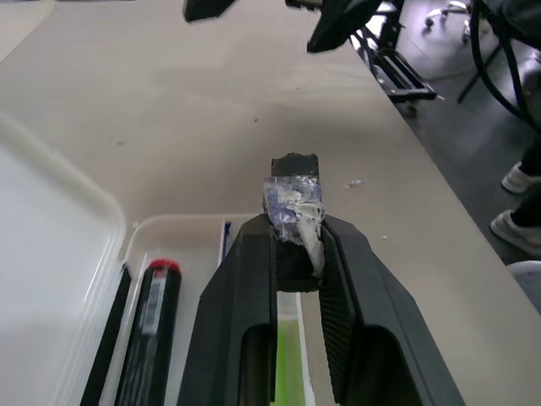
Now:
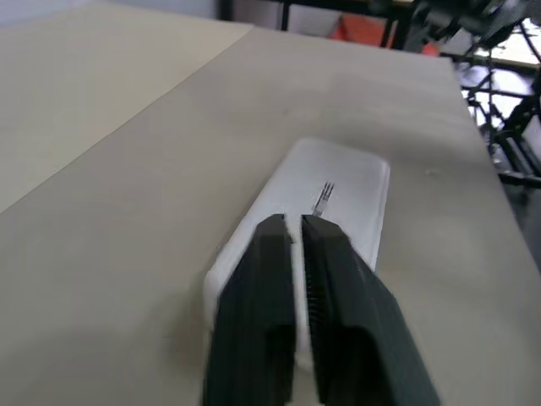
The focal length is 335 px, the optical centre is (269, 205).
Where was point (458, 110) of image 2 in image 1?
[332, 59]
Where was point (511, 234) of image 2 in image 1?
[447, 244]
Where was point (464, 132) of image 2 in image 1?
[346, 90]
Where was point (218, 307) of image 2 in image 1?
on the gripper
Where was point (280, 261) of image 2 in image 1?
on the gripper
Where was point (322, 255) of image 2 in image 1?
on the gripper
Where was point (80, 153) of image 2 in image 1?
out of view
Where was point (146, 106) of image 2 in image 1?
out of view
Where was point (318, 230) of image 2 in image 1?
on the gripper
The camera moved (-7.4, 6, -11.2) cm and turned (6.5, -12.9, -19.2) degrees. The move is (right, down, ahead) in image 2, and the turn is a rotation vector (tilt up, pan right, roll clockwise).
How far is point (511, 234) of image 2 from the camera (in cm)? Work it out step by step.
In image 1: (447, 244)
Lens distortion: too large to triangulate
Estimated depth ~ 27.5 cm
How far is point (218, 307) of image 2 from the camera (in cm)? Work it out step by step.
In image 1: it moves with the camera, so can't triangulate
Estimated depth ~ 6.6 cm
